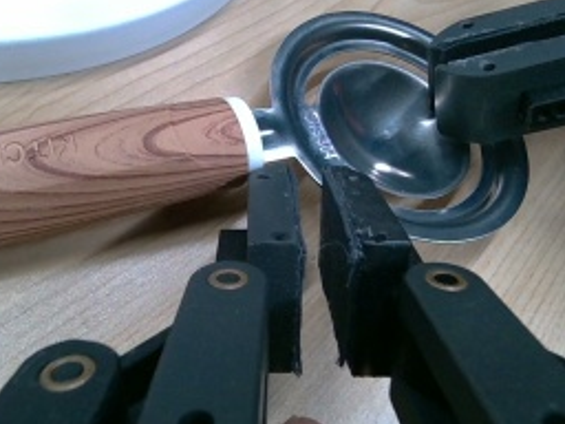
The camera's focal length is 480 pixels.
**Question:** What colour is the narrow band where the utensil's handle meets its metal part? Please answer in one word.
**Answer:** White

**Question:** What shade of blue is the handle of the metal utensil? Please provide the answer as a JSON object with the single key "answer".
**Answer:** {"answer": "The handle is not blue; it is brown with a grain pattern."}

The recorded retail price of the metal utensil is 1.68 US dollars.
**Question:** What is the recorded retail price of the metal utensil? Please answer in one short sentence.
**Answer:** The recorded retail price of the metal utensil is 1.68 US dollars.

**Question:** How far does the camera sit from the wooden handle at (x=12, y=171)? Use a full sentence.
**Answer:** Looking through the camera, the wooden handle at (x=12, y=171) is about 8.0 centimetres away.

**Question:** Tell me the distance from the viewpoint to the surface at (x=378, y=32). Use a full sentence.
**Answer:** The surface at (x=378, y=32) appears at a camera distance of 13.7 centimetres.

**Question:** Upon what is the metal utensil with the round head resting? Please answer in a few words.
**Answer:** On a light wooden surface

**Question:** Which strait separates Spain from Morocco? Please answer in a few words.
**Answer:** The Strait of Gibraltar

